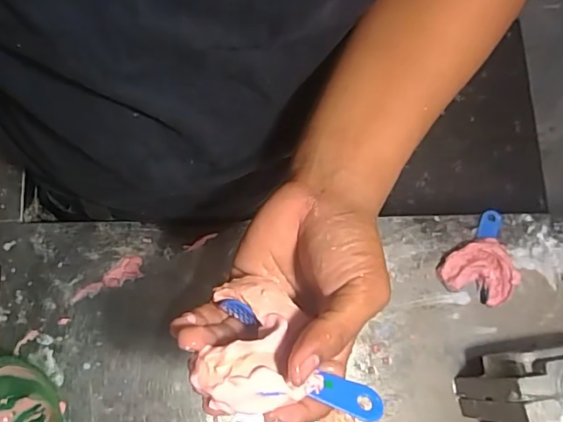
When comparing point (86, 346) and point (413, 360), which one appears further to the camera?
point (413, 360)

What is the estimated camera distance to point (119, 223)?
0.54m

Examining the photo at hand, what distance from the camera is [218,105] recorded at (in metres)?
0.34

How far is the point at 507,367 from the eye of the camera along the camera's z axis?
47.8cm

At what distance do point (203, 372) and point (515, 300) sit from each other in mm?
439

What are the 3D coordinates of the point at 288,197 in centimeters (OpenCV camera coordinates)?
(0.3, -0.8, 31.4)

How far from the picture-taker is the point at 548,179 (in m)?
1.56

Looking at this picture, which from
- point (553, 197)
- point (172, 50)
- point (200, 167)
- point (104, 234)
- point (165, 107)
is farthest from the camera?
point (553, 197)

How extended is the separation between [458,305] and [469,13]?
1.070 feet

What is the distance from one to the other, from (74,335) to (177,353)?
110 millimetres

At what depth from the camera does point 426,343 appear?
562mm

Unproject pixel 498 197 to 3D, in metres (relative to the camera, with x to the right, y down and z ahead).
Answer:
(0.585, -0.030, 1.500)

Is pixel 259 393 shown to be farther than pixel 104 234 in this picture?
No

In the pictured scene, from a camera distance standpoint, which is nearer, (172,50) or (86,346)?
(172,50)

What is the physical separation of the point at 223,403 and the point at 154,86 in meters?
0.19

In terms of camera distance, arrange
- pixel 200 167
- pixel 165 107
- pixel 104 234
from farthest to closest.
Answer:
pixel 104 234 > pixel 200 167 > pixel 165 107

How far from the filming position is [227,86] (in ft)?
1.09

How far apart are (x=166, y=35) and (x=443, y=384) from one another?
17.97 inches

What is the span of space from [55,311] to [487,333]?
18.17 inches

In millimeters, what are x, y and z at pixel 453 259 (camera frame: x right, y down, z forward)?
(179, 54, 570)

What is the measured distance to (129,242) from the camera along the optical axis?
0.54 m

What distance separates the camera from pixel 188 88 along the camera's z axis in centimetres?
32.3

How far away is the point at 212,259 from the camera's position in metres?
0.55
